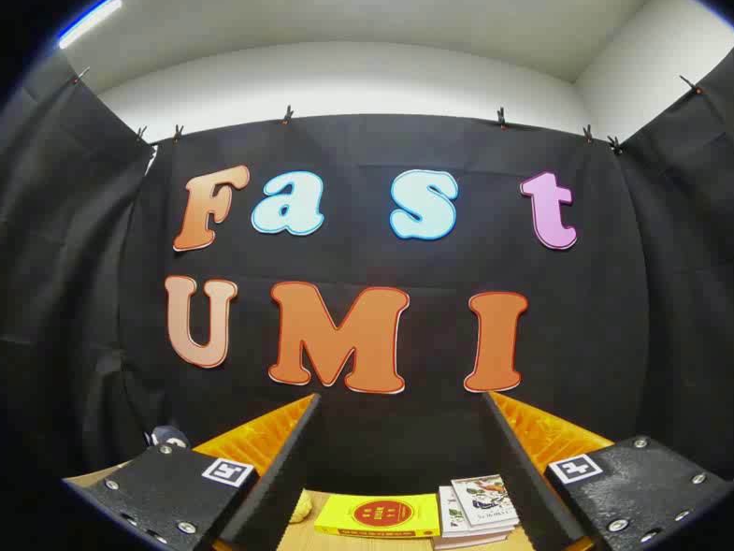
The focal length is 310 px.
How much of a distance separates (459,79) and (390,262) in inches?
67.45

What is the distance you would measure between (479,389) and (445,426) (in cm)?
14.0

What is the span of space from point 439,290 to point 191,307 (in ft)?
2.544

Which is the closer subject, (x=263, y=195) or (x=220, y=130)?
(x=263, y=195)

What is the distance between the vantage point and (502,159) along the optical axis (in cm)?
90.4

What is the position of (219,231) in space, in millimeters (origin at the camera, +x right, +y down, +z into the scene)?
(-499, -164, 938)

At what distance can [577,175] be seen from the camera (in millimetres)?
863

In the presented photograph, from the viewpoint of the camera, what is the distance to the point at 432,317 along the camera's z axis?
2.501 feet

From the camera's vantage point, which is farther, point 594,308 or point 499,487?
point 594,308

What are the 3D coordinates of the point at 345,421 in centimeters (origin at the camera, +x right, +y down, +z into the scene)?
(-6.7, 43.3, 71.5)

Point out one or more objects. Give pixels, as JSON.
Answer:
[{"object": "flat yellow book", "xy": [377, 515]}]

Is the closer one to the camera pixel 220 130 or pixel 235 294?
pixel 235 294

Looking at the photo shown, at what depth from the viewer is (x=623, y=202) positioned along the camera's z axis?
0.795 meters

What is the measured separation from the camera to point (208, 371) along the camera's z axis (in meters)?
0.820

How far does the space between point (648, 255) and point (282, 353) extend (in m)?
1.211

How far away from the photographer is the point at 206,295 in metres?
0.879

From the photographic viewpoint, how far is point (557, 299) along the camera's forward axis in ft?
2.417

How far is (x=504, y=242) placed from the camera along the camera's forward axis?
0.801m
